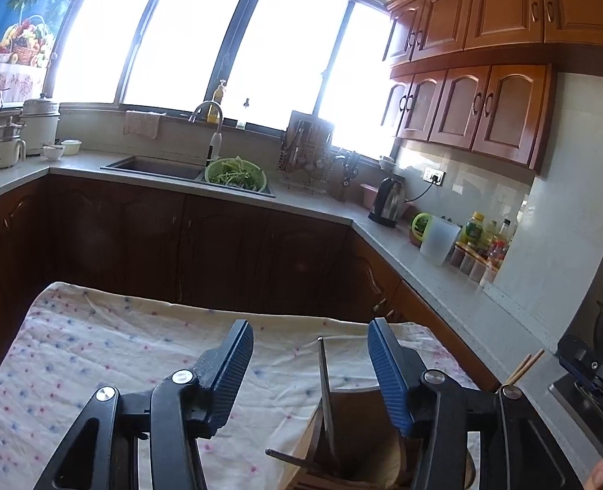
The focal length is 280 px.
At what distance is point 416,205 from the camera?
1.60 m

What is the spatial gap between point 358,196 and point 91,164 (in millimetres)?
1470

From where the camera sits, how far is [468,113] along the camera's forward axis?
925mm

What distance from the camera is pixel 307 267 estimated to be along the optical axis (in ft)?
4.18

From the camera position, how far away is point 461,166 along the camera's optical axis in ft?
4.22

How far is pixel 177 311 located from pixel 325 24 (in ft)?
6.42

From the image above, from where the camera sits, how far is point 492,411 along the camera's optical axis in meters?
0.06

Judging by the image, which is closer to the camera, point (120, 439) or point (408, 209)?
point (120, 439)

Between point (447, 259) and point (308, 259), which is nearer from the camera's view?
point (447, 259)

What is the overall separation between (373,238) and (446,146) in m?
0.57

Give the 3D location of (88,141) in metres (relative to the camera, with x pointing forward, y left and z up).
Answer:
(1.234, 1.298, 0.640)

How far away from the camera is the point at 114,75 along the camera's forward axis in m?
1.27

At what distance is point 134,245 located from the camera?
1050mm

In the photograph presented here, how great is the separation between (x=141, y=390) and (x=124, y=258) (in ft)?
3.25

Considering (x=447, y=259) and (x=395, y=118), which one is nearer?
(x=447, y=259)

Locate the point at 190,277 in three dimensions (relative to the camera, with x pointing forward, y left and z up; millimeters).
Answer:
(1167, 498, -142)

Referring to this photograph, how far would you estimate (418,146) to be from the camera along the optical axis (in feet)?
5.31
